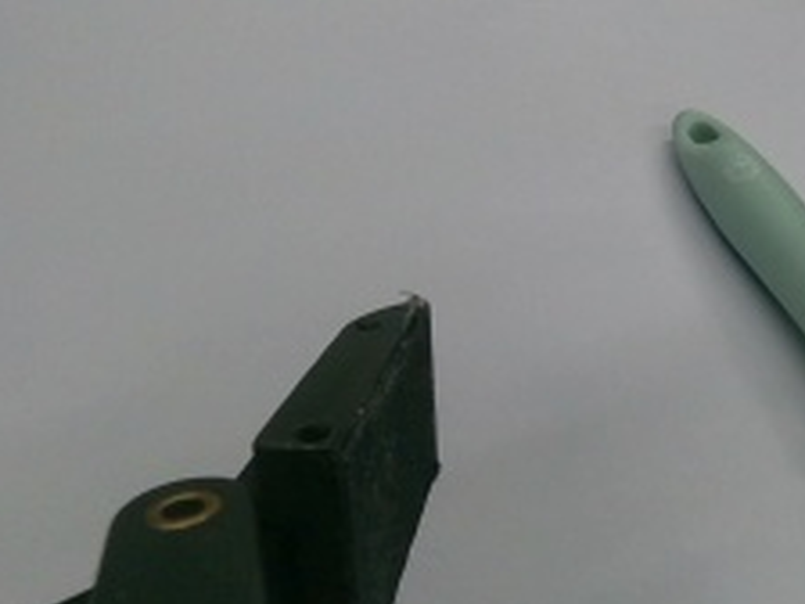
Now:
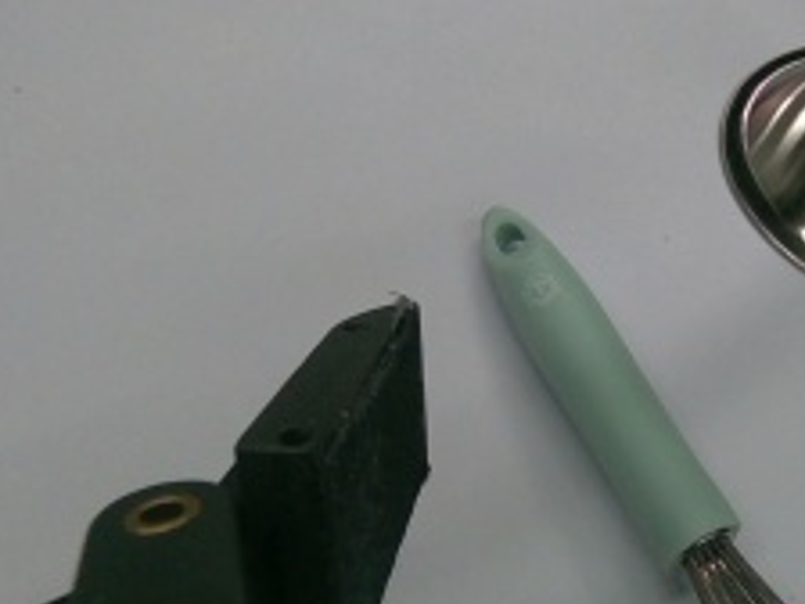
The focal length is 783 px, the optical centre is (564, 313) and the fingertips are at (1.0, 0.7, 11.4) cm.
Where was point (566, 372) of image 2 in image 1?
[765, 240]
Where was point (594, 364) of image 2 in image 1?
[794, 233]
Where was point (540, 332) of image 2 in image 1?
[740, 204]
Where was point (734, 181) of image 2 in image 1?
out of view
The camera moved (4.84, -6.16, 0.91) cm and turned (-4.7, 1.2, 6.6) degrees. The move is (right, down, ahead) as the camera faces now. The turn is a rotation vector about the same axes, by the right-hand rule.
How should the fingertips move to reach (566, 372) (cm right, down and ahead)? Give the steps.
Match in image 1: (765, 240)
Lens distortion: small
With the camera's turn undone = (765, 240) rotated by (4.7, -1.2, -6.6) degrees = (737, 153)
Disparity in y = 153 − 372 = -219 px
Pixels from centre = 153 − 313 = -160 px
Depth = (focal length × move down − pixels from centre × move ahead) / disparity = (783 × (-6.16) − (-160) × 0.91) / (-219) = (-4823.28 − (-145.6)) / (-219) = -4677.68 / (-219) = 21.4 cm
Right of the camera = (x − centre x) × depth / focal length = (566 − 564) × 21.4 / 783 = 0.1 cm
Down from the camera = (y − centre y) × depth / focal length = (372 − 313) × 21.4 / 783 = 1.6 cm
From the fingertips = (right, down, depth) − fingertips = (0.1, 1.6, 21.4) − (1.0, 0.7, 11.4) = (-0.9, 0.9, 10.0) cm
Would the fingertips close on that exact spot? no
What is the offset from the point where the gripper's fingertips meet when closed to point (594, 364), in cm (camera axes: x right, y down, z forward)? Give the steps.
Match in image 1: (794, 233)
Lens distortion: small
With the camera's turn undone = (794, 233) rotated by (4.7, -1.2, -6.6) degrees = (765, 143)
Disparity in y = 143 − 364 = -221 px
Pixels from centre = 143 − 313 = -170 px
Depth = (focal length × move down − pixels from centre × move ahead) / disparity = (783 × (-6.16) − (-170) × 0.91) / (-221) = (-4823.28 − (-154.7)) / (-221) = -4668.58 / (-221) = 21.1 cm
Right of the camera = (x − centre x) × depth / focal length = (594 − 564) × 21.1 / 783 = 0.8 cm
Down from the camera = (y − centre y) × depth / focal length = (364 − 313) × 21.1 / 783 = 1.4 cm
From the fingertips = (right, down, depth) − fingertips = (0.8, 1.4, 21.1) − (1.0, 0.7, 11.4) = (-0.2, 0.7, 9.7) cm
Would the fingertips close on that exact spot? no
